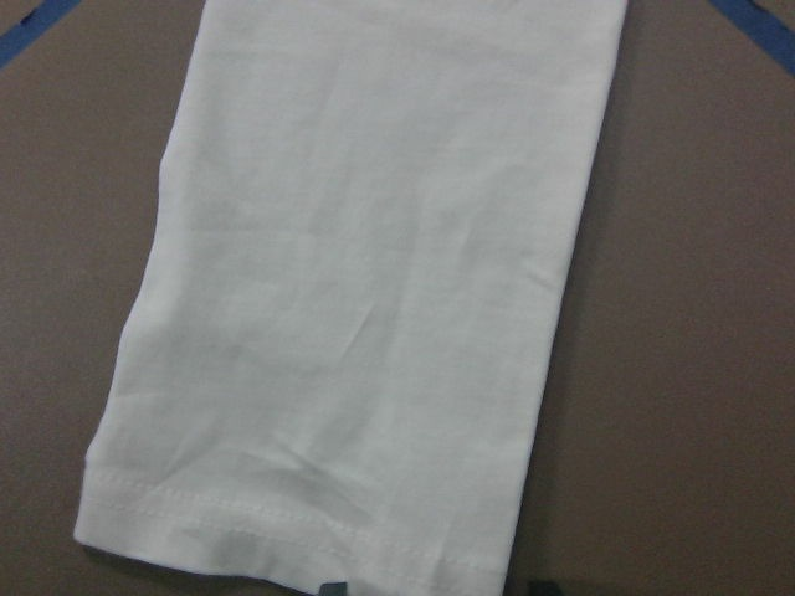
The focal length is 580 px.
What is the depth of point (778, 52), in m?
0.16
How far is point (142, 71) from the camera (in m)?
0.18
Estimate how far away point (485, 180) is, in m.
0.16
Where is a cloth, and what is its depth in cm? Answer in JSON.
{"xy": [321, 412], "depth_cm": 15.7}
